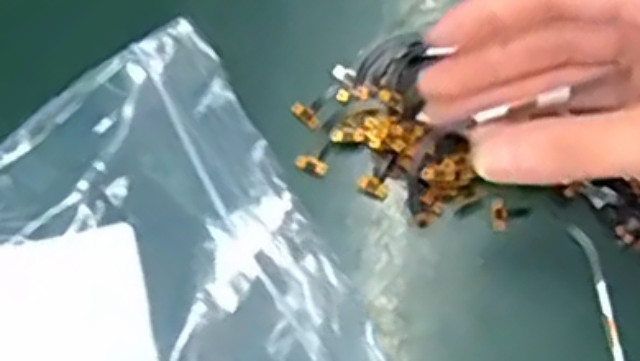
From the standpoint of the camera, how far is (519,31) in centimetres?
30.4

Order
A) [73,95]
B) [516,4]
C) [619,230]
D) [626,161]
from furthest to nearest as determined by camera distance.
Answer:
[619,230] > [516,4] > [626,161] > [73,95]

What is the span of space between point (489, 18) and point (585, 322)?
0.344ft

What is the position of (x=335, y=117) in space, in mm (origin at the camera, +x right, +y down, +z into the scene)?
(5, -22, 346)

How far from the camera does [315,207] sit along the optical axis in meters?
0.352

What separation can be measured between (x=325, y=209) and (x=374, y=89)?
45 mm

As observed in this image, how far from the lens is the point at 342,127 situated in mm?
346

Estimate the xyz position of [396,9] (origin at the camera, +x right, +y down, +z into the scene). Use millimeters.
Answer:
(28, -63, 372)

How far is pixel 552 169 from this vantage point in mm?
276

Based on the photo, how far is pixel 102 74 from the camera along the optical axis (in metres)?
0.228

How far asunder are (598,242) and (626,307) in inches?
0.91

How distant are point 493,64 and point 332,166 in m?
0.069

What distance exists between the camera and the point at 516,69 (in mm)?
315

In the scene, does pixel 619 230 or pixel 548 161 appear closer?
pixel 548 161

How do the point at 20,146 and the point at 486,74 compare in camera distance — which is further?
the point at 486,74

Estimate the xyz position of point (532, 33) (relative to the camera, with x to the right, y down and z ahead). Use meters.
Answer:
(0.065, -0.045, 0.306)

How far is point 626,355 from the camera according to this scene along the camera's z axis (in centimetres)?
31.9

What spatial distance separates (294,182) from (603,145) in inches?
4.67

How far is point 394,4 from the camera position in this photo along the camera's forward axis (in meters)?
0.373

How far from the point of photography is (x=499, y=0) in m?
0.296

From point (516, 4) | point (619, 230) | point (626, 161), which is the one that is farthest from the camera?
point (619, 230)

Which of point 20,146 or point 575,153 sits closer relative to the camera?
point 20,146
